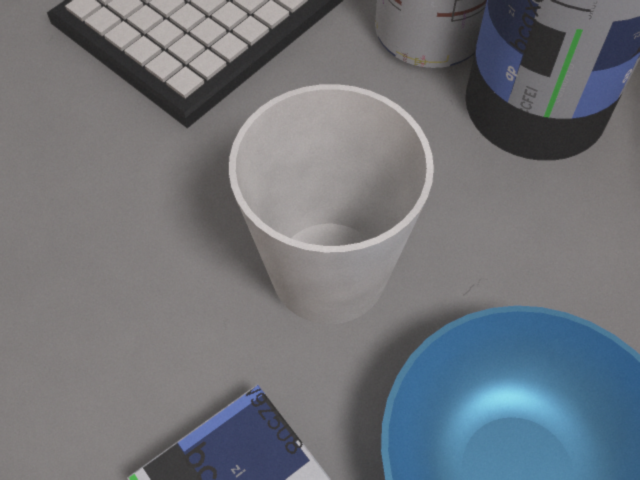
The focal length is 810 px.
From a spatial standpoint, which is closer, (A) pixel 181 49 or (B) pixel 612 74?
(B) pixel 612 74

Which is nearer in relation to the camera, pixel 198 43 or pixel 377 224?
pixel 377 224

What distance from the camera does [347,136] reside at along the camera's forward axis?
39.9cm

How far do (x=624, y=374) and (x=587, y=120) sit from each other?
149 mm

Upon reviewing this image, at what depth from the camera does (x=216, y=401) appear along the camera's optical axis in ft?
1.337

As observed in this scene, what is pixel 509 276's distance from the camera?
442 millimetres

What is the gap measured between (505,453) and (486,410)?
0.073 ft

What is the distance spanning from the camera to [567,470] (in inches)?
15.20

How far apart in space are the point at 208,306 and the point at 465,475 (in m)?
0.157

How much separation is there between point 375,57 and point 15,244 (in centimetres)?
24.8

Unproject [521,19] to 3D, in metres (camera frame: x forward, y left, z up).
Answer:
(0.404, -0.100, 0.110)

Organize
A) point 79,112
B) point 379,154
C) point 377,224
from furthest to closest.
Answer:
point 79,112 > point 377,224 > point 379,154

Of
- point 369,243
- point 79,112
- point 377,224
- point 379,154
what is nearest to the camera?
point 369,243

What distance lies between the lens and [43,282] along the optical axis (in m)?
0.441

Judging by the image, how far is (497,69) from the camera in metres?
0.442

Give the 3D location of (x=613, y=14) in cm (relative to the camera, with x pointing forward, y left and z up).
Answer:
(37.9, -13.7, 10.5)

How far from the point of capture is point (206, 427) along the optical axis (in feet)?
1.233

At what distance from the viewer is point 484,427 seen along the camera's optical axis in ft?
1.301

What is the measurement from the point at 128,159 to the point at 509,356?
0.247m

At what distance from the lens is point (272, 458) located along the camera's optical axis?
36.9 centimetres

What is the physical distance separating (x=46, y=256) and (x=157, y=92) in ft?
0.390

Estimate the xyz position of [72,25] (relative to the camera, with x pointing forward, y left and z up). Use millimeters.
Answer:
(517, 158, 137)
